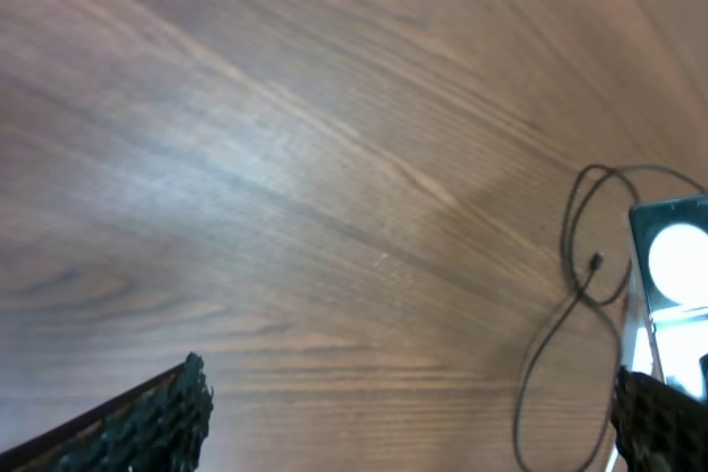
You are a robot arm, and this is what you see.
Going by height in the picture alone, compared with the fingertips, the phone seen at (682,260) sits higher.
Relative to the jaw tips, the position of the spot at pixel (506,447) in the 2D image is lower.
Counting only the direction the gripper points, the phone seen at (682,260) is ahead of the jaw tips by 0.184m.
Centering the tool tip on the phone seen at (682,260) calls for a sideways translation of 0.183m right.
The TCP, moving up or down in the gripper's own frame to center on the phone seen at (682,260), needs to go 0.070m down.
